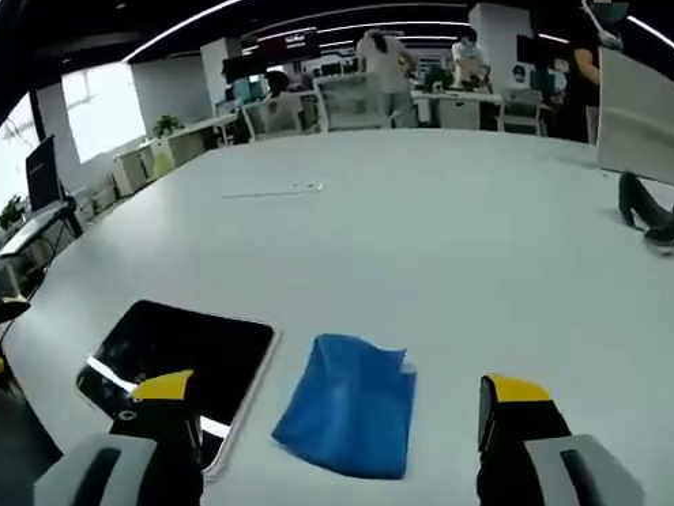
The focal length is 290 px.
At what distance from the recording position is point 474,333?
9.22 inches

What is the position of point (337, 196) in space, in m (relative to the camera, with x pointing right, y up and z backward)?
(0.000, 0.104, -0.524)

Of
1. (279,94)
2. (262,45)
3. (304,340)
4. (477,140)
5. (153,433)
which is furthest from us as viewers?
(262,45)

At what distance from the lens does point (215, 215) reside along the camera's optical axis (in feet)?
1.735

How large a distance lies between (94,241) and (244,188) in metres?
0.442

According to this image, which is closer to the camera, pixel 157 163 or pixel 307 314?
pixel 307 314

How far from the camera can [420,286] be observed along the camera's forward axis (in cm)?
29.7

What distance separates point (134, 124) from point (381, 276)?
5.419m

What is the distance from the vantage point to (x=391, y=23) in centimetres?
400.8

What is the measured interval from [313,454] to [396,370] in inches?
3.52

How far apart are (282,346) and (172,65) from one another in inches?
244.51

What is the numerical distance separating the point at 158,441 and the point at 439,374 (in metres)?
0.207

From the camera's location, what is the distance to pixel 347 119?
5.977ft

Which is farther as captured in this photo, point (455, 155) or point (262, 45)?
point (262, 45)

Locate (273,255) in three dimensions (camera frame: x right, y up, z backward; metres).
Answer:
(-0.086, -0.003, -0.382)

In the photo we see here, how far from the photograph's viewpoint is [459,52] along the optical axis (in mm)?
2564

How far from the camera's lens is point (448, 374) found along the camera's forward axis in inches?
8.07

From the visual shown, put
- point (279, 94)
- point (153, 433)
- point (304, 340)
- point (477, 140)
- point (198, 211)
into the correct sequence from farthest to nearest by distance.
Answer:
point (279, 94) > point (477, 140) > point (198, 211) > point (304, 340) > point (153, 433)

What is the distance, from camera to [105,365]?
0.229 m

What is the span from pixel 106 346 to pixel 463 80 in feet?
11.917

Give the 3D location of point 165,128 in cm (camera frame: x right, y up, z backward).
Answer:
(-267.1, 196.2, -360.2)

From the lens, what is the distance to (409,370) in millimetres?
215
